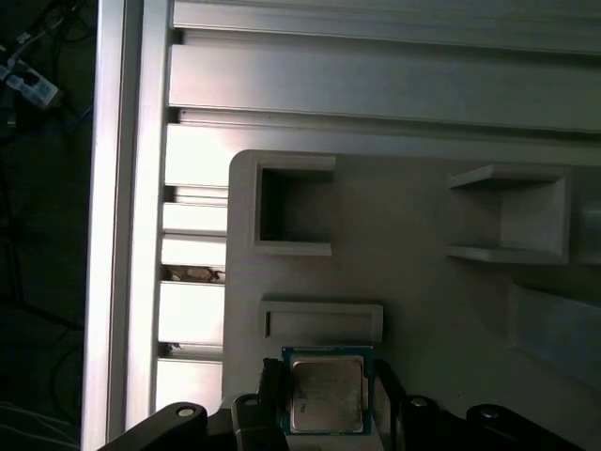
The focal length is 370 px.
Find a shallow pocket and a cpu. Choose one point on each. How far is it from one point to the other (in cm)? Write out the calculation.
Shallow pocket: pixel (324, 322), depth ~ 17.4 cm
Cpu: pixel (326, 396), depth ~ 14.5 cm
Difference in the image plane ~ 2.2 cm
Depth difference = 17.4 - 14.5 = 2.9 cm
Distance = sqrt(difference in the image plane**2 + depth difference**2) = sqrt(2.2**2 + 2.9**2) = 3.6 cm
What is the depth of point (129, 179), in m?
0.188
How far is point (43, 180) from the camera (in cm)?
100.9
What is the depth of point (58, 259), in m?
1.016
